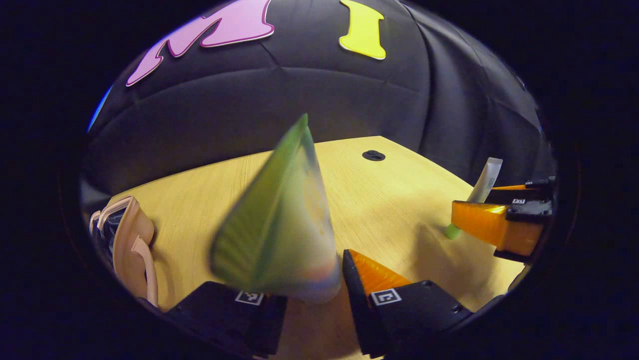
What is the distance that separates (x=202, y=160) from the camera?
282mm

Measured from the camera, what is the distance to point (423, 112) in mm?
459

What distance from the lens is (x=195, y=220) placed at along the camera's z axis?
176 millimetres

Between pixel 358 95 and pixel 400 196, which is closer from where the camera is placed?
pixel 400 196

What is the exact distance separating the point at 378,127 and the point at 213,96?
43.3 centimetres

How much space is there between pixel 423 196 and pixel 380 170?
0.10 m

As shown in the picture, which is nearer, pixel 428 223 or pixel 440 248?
pixel 440 248

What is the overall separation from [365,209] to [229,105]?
0.32m

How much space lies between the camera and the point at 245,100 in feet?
0.81

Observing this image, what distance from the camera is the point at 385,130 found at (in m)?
0.44

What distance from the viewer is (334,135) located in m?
0.39

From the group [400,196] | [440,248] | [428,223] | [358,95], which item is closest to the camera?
[440,248]

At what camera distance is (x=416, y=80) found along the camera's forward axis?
354 mm

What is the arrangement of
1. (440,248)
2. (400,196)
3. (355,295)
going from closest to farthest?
(355,295), (440,248), (400,196)

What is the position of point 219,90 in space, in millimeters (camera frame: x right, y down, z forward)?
(-184, -193, 206)

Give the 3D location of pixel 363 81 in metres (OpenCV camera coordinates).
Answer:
(0.111, -0.281, 0.310)

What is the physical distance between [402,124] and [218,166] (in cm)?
55.2

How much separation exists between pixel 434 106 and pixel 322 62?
488 mm

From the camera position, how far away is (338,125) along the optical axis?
37.6cm

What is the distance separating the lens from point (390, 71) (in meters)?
0.31

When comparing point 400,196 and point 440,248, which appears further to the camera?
point 400,196

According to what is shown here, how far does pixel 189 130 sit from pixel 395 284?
0.39 m

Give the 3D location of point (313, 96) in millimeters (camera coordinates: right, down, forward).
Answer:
(-12, -208, 298)
